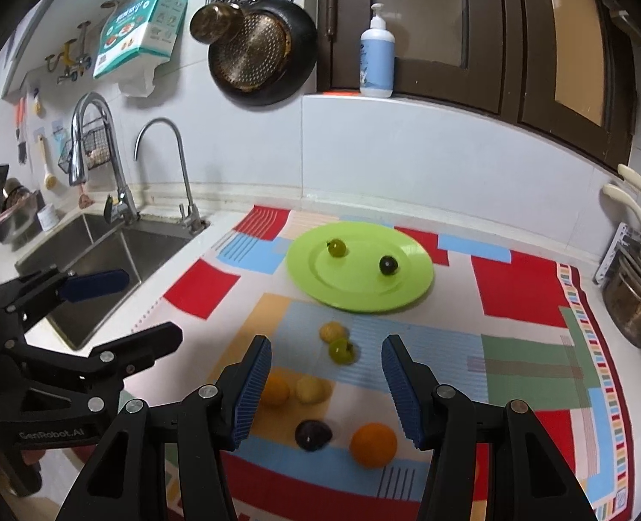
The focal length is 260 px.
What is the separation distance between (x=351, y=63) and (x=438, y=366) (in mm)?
519

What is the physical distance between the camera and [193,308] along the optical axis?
0.32 meters

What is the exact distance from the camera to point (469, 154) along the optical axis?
14.70 inches

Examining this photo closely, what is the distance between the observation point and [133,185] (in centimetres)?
64.7

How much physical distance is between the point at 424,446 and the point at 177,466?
22.6cm

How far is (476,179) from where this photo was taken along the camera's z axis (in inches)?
15.42

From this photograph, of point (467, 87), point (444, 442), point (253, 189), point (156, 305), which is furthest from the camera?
point (253, 189)

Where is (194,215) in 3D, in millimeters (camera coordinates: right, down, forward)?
(-267, -96, 507)

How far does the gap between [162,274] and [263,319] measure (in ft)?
0.69

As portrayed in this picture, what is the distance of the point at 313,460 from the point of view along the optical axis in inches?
6.89

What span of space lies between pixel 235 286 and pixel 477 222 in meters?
0.44

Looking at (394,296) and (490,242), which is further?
(490,242)

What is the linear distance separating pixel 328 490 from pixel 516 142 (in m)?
0.54

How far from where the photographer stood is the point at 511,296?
33.5cm

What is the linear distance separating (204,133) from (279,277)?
1.264ft

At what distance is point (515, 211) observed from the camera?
393 mm

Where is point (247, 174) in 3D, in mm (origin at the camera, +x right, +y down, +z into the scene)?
(-156, -185, 529)

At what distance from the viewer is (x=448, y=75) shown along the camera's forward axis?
1.163 ft

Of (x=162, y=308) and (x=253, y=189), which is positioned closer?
(x=162, y=308)

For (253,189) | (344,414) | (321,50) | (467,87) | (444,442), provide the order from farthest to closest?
1. (253,189)
2. (321,50)
3. (467,87)
4. (344,414)
5. (444,442)

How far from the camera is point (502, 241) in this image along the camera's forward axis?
0.42 meters

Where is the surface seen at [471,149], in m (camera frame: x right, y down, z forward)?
(0.256, -0.192, 0.367)

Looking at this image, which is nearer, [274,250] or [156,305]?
[156,305]
